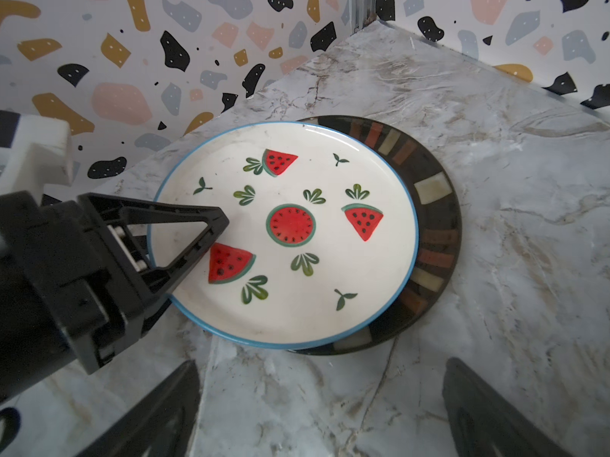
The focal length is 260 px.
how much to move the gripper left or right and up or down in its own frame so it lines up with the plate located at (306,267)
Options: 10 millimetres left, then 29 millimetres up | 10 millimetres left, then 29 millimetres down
10 millimetres left, then 29 millimetres down

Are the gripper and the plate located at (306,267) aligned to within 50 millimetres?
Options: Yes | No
Yes

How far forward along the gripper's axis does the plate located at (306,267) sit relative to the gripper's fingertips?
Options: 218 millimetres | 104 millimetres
104 millimetres

